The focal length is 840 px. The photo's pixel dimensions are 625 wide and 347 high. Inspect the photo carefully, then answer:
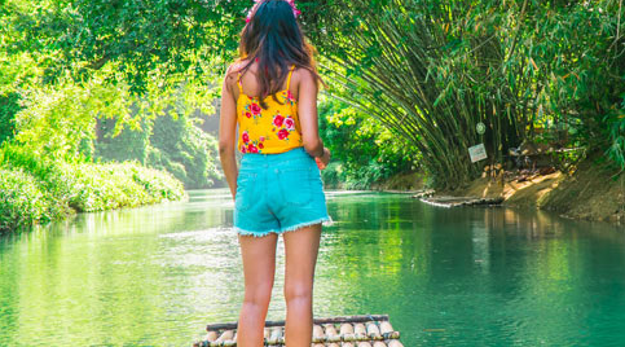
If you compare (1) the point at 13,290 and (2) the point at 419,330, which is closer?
(2) the point at 419,330

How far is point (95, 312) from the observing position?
6027 mm

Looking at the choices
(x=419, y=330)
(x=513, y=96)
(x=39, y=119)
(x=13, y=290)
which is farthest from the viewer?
(x=39, y=119)

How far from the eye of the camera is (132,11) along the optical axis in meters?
12.6

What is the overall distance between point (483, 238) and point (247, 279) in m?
7.81

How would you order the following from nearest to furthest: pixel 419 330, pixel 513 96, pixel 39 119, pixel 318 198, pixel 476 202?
pixel 318 198 < pixel 419 330 < pixel 513 96 < pixel 476 202 < pixel 39 119

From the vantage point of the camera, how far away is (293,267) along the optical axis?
2868 millimetres

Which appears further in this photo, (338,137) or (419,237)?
(338,137)

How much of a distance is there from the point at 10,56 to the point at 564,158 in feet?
35.9

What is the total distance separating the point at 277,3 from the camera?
9.62ft

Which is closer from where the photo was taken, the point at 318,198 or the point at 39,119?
the point at 318,198

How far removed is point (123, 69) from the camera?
13.8m

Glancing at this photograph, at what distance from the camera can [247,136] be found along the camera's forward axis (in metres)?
2.90

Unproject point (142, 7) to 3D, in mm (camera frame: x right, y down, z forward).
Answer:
(-2604, -2552, 12682)

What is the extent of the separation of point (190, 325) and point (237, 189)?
2686 millimetres

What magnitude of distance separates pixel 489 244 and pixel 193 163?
5134 centimetres

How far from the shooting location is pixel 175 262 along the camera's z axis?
9.20m

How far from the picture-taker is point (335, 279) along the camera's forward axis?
7335mm

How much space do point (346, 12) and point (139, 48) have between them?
3403 mm

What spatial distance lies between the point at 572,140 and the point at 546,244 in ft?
20.4

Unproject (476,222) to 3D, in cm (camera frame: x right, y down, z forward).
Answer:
(251, 73, 1305)

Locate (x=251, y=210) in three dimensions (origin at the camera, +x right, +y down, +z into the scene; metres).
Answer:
(-0.21, 0.12, 2.86)

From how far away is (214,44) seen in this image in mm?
13732
